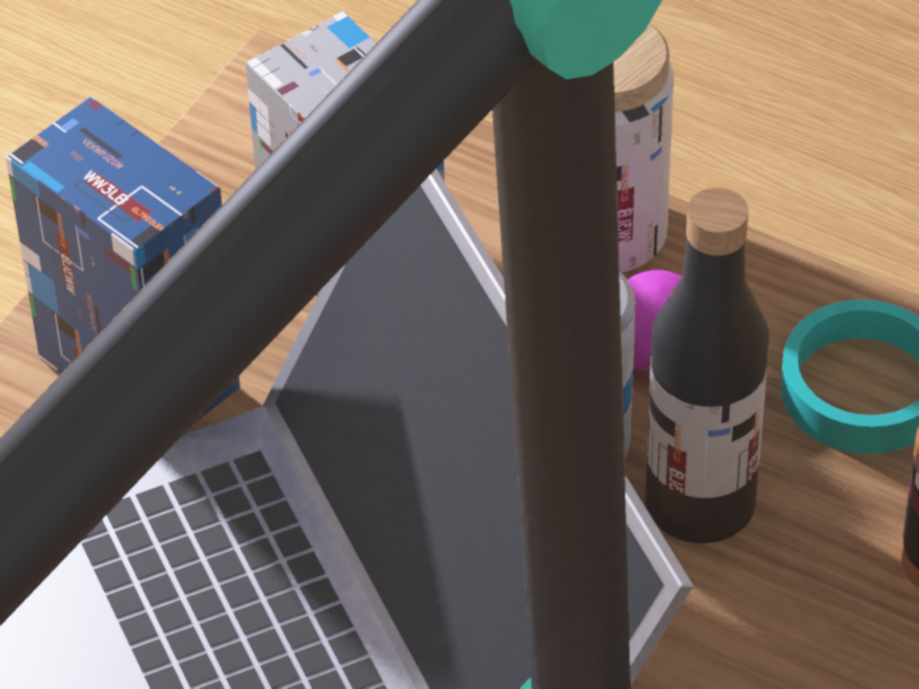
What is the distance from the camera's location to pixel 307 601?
1.81m

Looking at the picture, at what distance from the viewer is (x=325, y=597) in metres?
1.81

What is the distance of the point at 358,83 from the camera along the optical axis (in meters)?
1.15

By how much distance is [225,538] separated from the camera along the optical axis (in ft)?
6.04

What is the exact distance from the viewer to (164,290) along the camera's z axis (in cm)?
114.2

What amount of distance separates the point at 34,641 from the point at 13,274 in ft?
3.57

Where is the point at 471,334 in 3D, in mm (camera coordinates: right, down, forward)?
(6, -5, 1737)

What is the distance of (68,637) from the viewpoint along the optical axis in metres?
1.80

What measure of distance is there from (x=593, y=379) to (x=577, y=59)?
0.628 ft

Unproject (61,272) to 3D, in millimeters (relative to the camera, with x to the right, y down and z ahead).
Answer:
(-214, -39, 1854)

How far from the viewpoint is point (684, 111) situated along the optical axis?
2968 millimetres

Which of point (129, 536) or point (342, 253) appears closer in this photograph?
point (342, 253)

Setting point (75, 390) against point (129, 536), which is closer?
point (75, 390)

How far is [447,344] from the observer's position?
1.75m

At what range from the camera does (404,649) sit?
1786 millimetres

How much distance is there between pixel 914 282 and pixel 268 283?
68.99 inches

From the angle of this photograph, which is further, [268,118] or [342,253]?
[268,118]

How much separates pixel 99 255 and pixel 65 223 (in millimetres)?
26

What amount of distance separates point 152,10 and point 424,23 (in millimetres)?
1942

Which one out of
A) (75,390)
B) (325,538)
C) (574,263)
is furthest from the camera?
(325,538)

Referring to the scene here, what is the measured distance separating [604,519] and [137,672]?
469 millimetres

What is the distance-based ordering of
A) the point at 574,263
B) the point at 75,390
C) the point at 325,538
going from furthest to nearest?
the point at 325,538
the point at 574,263
the point at 75,390

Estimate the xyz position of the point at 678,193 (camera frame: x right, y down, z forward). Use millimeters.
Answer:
(184, -127, 2905)
